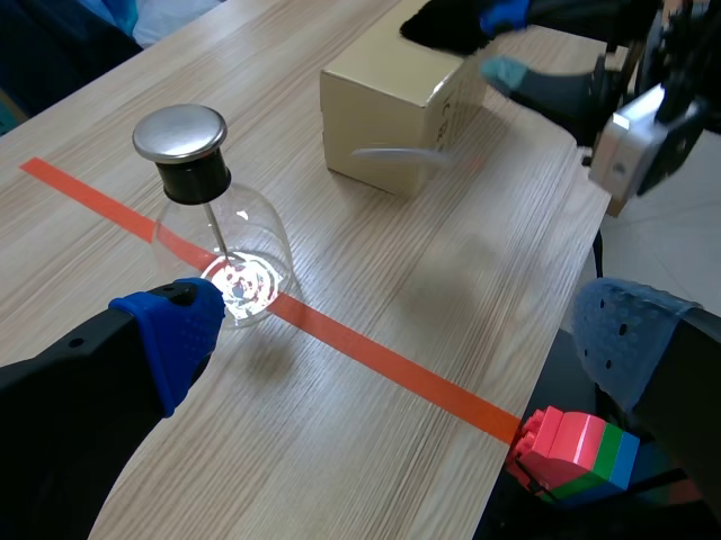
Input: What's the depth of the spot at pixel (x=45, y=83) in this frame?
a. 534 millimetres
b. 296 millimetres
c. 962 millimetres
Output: a. 534 millimetres
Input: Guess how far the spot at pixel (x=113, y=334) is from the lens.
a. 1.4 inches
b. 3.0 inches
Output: b. 3.0 inches
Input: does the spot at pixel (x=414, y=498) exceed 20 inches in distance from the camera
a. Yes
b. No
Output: b. No
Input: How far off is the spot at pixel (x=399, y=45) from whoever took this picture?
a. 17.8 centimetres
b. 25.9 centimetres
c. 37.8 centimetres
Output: c. 37.8 centimetres
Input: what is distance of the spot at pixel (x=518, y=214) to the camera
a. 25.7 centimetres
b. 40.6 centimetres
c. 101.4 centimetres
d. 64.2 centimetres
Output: b. 40.6 centimetres
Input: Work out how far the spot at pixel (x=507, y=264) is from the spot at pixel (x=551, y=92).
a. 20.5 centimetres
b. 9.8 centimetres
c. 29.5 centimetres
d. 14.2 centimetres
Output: d. 14.2 centimetres
